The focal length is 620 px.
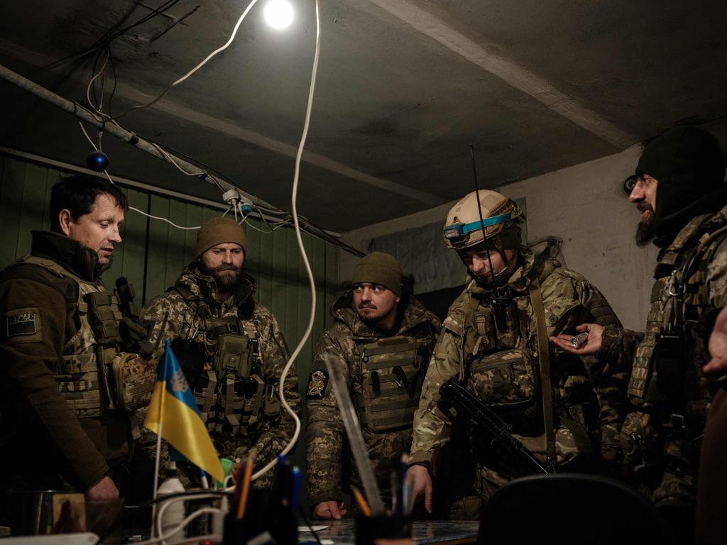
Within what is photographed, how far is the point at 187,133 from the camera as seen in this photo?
4.09 meters

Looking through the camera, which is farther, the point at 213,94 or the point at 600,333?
the point at 213,94

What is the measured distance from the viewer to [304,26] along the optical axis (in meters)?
2.97

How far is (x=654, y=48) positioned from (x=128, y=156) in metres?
3.41

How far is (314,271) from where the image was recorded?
5.98m

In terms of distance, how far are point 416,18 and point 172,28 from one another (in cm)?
117

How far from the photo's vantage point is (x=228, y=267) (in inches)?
163

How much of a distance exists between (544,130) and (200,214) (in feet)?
9.38

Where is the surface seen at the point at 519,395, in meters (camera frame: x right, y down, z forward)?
(0.79, 0.63, 3.13)

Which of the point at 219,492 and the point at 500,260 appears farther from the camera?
the point at 500,260

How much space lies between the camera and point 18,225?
4.25 meters

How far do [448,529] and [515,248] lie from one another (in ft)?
5.97

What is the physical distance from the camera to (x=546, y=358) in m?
3.20

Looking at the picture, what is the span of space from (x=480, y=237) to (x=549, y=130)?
3.70 ft

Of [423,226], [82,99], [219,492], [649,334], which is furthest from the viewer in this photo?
[423,226]

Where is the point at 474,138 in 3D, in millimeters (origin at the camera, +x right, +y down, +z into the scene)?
(753, -912, 4180)

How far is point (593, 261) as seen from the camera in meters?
4.46

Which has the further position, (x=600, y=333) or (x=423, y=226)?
(x=423, y=226)

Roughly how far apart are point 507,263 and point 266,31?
5.81ft

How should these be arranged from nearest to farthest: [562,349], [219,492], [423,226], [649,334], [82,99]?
[219,492] < [649,334] < [562,349] < [82,99] < [423,226]

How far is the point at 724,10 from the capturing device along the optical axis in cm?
287

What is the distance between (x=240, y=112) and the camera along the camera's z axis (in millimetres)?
3811

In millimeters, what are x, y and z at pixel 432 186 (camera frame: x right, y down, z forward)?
(562, -708, 5059)
